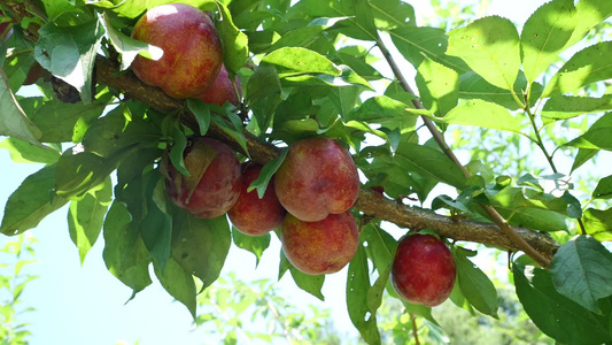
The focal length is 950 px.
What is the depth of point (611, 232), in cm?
70.9
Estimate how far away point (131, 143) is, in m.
0.661
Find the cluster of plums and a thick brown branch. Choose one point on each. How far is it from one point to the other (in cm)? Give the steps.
Cluster of plums: pixel (284, 199), depth ≈ 68.0 cm
Thick brown branch: pixel (364, 198), depth ≈ 72.9 cm
Offset across the image ≈ 6.1 cm
Depth offset = 72.9 - 68.0 = 4.9 cm
Straight-line distance = √(offset across the image² + depth offset²) = √(6.1² + 4.9²) = 7.8 cm
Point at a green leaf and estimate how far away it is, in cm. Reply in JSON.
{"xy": [156, 221], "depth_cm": 66.6}
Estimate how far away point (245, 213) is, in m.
0.699
